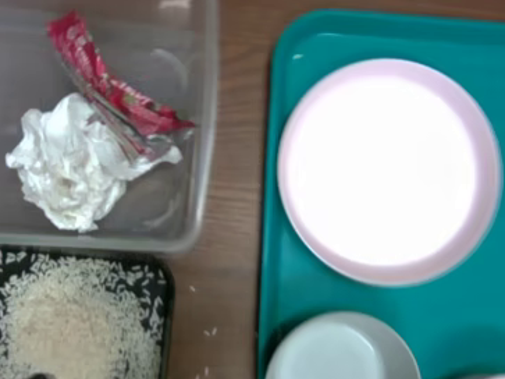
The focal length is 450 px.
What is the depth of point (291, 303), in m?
0.38
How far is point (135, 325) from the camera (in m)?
0.37
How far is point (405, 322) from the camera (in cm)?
39.0
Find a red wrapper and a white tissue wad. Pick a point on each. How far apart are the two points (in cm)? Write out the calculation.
Red wrapper: pixel (153, 119), depth: about 34.4 cm
White tissue wad: pixel (67, 159), depth: about 32.3 cm
Gap in the image plane: about 6.7 cm
Depth gap = 34.4 - 32.3 = 2.1 cm
Total distance = sqrt(gap in the image plane^2 + depth gap^2) = sqrt(6.7^2 + 2.1^2) = 7.0 cm
